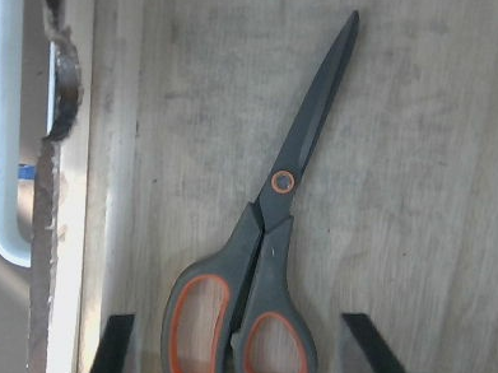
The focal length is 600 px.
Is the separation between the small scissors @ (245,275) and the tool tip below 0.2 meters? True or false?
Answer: True.
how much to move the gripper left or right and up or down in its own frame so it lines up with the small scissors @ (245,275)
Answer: 0.008 meters to the right, then 0.024 meters down.
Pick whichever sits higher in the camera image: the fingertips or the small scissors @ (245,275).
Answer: The small scissors @ (245,275).
